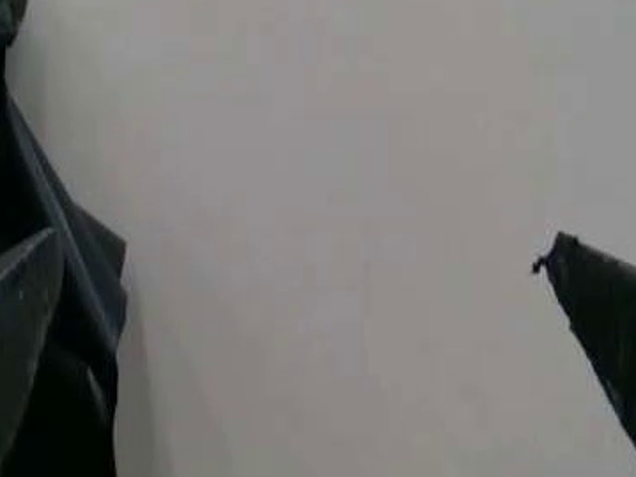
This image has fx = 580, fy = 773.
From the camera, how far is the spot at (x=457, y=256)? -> around 41 cm
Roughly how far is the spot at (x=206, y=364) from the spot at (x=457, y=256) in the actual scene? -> around 18 cm
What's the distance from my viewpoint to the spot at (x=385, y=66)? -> around 39 cm
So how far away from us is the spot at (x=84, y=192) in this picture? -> around 38 cm
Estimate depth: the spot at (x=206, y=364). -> around 40 cm
